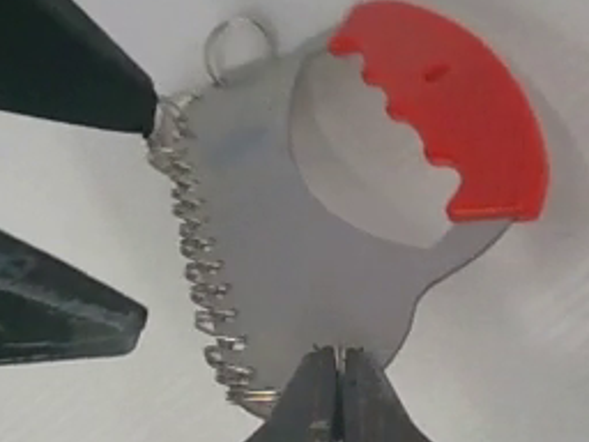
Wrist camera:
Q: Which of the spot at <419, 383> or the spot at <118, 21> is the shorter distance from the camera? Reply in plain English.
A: Between the spot at <419, 383> and the spot at <118, 21>, the lens is nearest to the spot at <419, 383>.
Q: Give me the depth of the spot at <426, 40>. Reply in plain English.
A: The camera sees the spot at <426, 40> at a depth of 23 centimetres.
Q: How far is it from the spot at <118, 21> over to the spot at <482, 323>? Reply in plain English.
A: A straight line from the spot at <118, 21> to the spot at <482, 323> would be 16 centimetres long.
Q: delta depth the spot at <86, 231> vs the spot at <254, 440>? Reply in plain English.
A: Taking the spot at <254, 440> as the reference, the spot at <86, 231> is farther away by 20 centimetres.
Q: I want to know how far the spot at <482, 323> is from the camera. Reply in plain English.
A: In this image, the depth of the spot at <482, 323> is roughly 24 centimetres.
